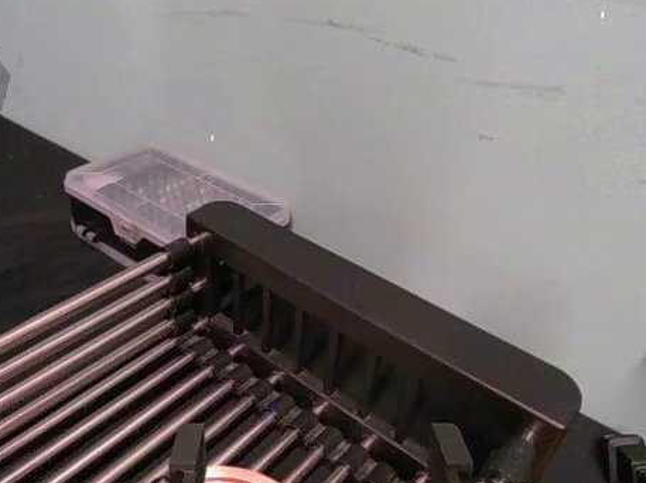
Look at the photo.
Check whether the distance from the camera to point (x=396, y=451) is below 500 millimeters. yes
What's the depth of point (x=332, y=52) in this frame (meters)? Estimated at 0.339 meters.
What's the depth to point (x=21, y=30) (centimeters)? It's about 54.8 centimeters away.
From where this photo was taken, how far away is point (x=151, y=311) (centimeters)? The depth is 30.5 centimeters.
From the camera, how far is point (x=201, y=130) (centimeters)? Its depth is about 44.2 centimeters.
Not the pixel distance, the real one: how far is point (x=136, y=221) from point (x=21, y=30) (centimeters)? They're about 30.8 centimeters apart.
